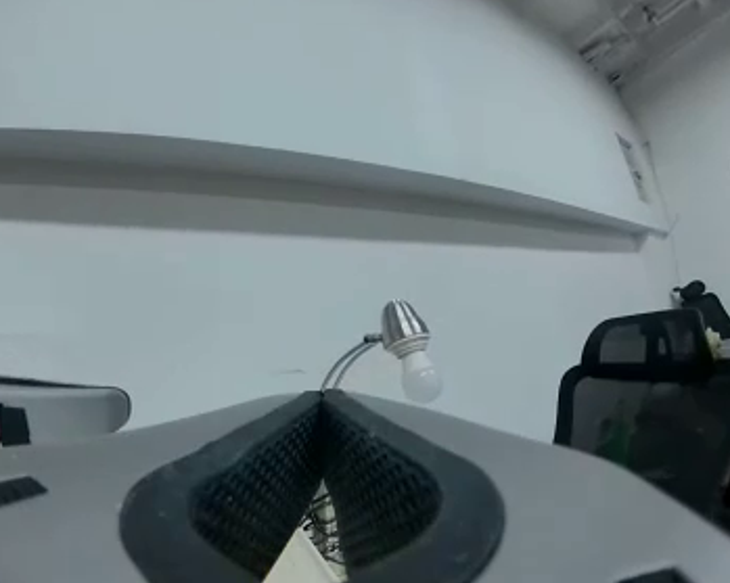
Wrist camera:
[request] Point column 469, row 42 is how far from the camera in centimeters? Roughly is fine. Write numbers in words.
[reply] One hundred fourteen centimetres
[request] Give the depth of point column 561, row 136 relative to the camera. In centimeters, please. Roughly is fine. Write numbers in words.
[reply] One hundred thirty-eight centimetres
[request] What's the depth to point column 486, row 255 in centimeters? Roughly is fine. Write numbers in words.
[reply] One hundred sixteen centimetres
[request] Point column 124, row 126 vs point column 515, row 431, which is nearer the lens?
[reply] Point column 124, row 126
